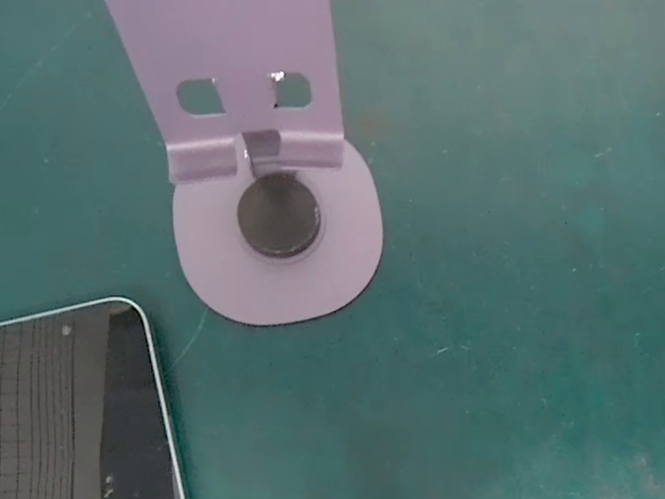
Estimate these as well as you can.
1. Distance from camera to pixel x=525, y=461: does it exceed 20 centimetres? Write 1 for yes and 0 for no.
1
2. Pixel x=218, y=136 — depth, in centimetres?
~24.9 centimetres.
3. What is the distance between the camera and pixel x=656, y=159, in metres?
~0.297 metres.
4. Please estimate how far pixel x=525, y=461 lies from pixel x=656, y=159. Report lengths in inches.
~5.8 inches.
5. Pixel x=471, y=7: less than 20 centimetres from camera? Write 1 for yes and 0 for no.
0
